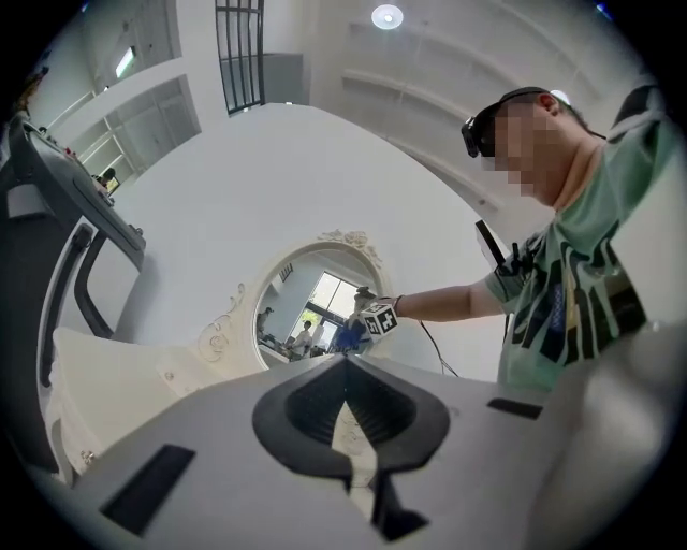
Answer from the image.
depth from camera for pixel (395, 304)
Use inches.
Roughly 18.3in.
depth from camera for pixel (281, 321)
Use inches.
Roughly 22.8in.
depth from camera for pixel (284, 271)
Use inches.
Roughly 25.5in.
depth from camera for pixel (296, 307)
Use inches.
Roughly 24.1in.
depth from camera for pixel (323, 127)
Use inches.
Roughly 52.1in.
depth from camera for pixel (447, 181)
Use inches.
Roughly 133.4in.
